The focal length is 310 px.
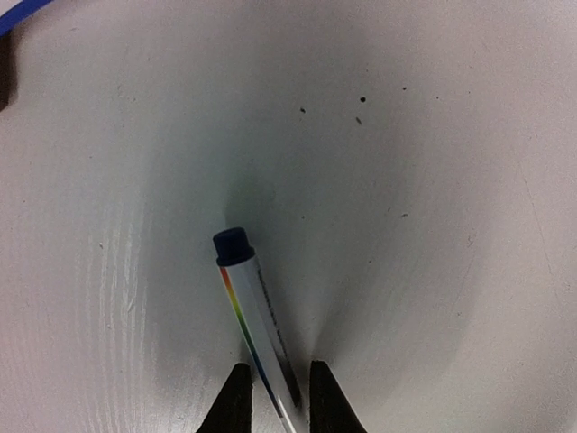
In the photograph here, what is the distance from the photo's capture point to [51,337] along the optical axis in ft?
0.300

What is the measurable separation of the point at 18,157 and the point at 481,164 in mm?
155

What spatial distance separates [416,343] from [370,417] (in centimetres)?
3.7

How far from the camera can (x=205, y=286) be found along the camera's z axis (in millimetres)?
89

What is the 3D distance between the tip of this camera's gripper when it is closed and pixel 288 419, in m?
0.021

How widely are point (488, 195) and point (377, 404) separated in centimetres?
8.5

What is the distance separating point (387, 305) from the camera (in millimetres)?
92

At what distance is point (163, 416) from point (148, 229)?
7.5 centimetres

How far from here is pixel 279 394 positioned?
92 millimetres

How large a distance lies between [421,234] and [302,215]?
0.037m

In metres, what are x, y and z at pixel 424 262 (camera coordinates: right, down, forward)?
(0.045, 0.014, 0.090)

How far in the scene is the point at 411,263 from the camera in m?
0.090

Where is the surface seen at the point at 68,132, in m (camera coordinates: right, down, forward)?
(-0.066, -0.027, 0.079)

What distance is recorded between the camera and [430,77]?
0.262ft

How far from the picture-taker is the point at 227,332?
0.301ft

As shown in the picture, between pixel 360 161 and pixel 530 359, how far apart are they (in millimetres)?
125

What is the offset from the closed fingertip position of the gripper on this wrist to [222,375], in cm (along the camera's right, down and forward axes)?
(-2.2, 0.2, 0.1)

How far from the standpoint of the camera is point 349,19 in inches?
3.00

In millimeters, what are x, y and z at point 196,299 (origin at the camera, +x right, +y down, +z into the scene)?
(-26, 25, 89)

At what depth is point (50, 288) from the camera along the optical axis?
8.8 centimetres

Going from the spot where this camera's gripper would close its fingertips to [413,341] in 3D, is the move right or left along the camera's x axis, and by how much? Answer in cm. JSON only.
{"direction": "right", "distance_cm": 4.3}

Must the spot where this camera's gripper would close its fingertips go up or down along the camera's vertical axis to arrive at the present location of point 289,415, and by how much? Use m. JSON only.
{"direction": "down", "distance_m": 0.018}
